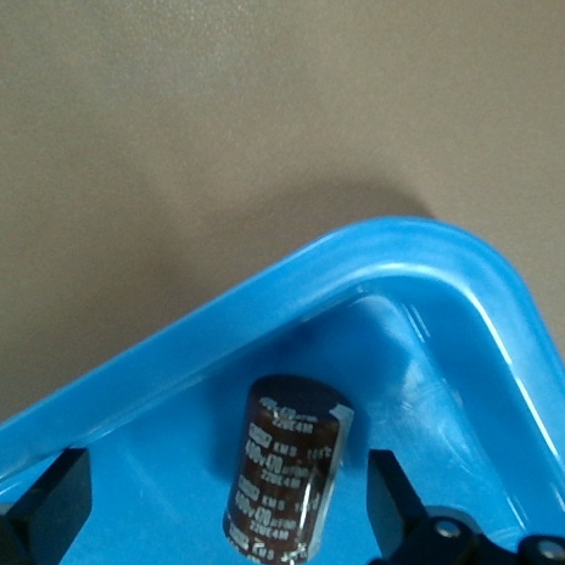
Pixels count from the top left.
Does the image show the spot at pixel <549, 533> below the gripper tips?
yes
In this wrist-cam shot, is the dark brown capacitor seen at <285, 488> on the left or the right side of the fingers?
right
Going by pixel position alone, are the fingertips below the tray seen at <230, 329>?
yes
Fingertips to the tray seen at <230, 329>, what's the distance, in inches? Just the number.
2.9
